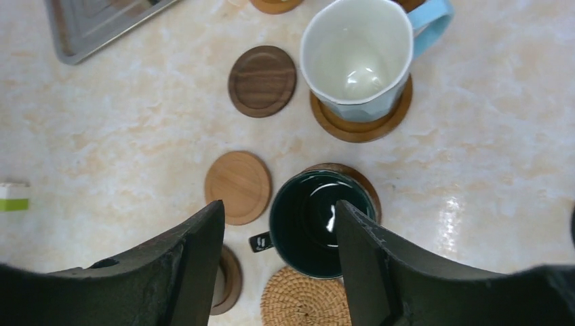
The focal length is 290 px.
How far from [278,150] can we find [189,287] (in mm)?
269

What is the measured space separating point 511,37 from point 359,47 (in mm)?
154

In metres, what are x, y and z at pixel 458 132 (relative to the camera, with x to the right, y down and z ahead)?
(0.173, -0.033, 0.295)

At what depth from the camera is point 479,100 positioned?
291 mm

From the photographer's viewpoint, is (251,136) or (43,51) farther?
(43,51)

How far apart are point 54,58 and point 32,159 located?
17.3cm

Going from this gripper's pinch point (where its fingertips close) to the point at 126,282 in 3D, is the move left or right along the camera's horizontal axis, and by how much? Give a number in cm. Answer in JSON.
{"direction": "left", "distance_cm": 2.6}

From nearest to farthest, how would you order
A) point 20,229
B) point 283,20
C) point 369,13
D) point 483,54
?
point 369,13
point 483,54
point 283,20
point 20,229

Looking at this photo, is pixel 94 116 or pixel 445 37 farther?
pixel 94 116

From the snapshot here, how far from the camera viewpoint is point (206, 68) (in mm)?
391

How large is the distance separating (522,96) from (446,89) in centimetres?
6.7

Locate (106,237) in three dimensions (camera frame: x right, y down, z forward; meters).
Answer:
(-0.265, 0.106, 0.425)

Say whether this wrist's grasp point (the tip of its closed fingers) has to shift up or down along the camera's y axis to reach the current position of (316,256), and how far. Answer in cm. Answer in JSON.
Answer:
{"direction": "down", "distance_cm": 6.6}

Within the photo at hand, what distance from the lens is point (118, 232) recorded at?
41.9 centimetres

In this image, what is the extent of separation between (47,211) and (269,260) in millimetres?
385

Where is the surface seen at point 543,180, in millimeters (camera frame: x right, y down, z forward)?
(239, 14, 270)

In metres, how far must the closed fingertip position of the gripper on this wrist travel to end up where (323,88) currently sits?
0.144

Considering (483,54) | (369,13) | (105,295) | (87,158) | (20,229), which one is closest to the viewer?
(105,295)

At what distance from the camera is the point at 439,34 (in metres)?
0.240

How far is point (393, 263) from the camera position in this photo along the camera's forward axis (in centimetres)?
7.3

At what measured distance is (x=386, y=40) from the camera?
0.786ft

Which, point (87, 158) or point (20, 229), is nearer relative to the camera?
point (87, 158)

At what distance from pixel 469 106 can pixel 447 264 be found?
27.6 centimetres

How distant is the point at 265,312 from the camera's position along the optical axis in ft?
1.112

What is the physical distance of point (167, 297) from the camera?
7.3cm

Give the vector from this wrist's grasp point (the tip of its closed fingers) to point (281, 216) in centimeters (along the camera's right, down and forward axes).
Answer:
(-0.2, 2.6, 11.6)

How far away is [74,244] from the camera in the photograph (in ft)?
1.454
